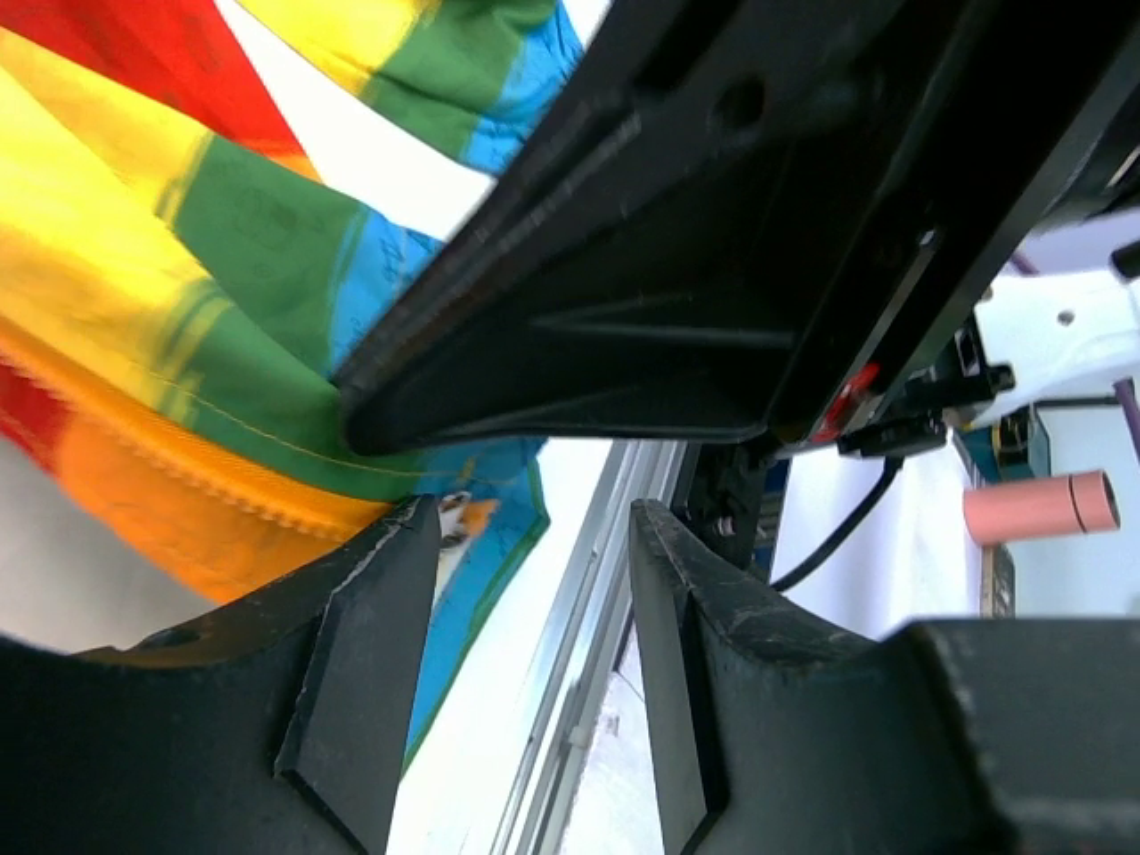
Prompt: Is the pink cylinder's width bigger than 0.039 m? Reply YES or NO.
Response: YES.

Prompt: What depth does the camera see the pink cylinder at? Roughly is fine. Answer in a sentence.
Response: Looking through the camera, the pink cylinder is about 0.73 m away.

